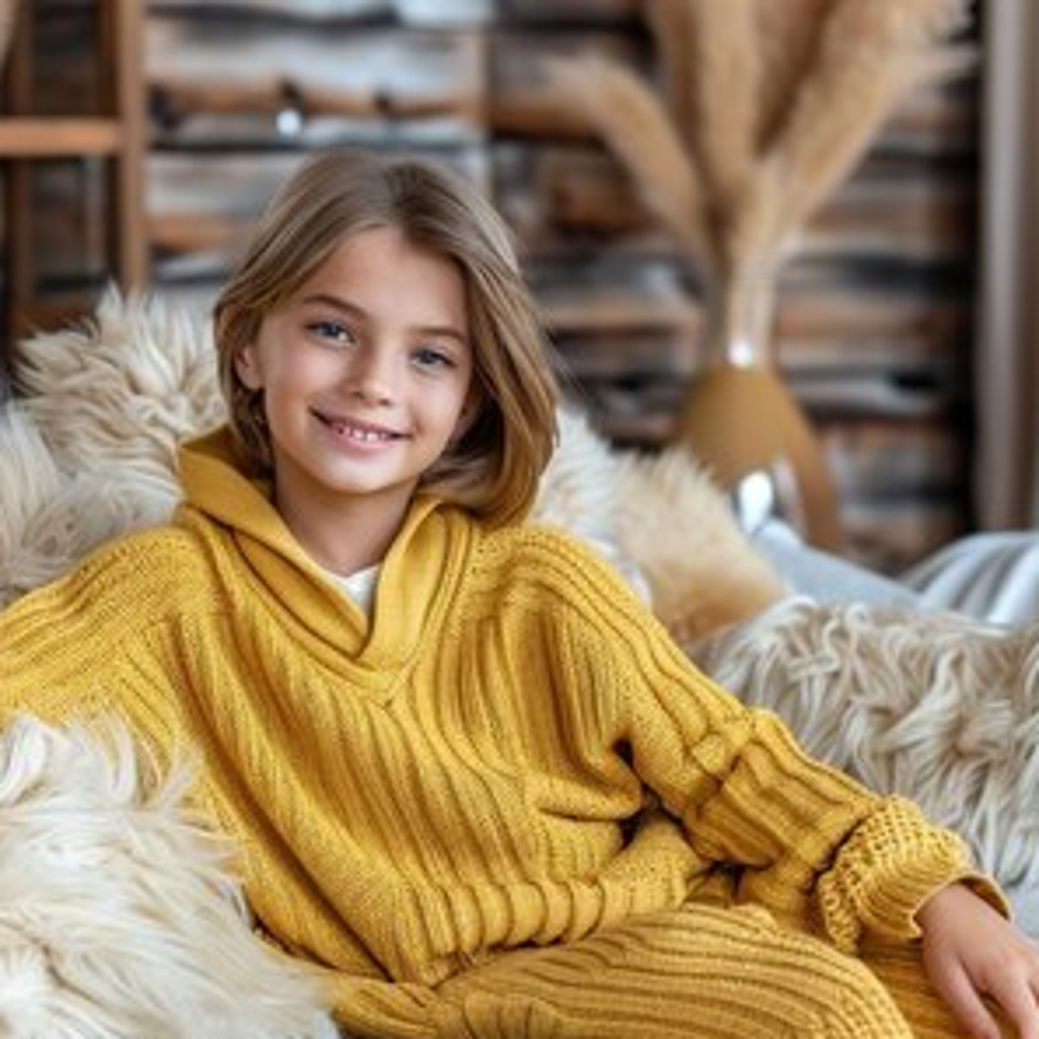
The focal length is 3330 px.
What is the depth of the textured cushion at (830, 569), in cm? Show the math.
Opposite edges: (761, 526), (916, 604)
Real size ≈ 16.3 cm
Apparent size = sqrt((916 - 761)^2 + (604 - 526)^2) = 174 px
Depth = focal length * real size / apparent size = 3330 * 16.3 / 174 = 311.9 cm
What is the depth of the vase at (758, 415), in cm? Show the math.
Opposite edges: (726, 286), (812, 543)
Real size ≈ 34.4 cm
Apparent size = sqrt((812 - 726)^2 + (543 - 286)^2) = 271 px
Depth = focal length * real size / apparent size = 3330 * 34.4 / 271 = 422.7 cm
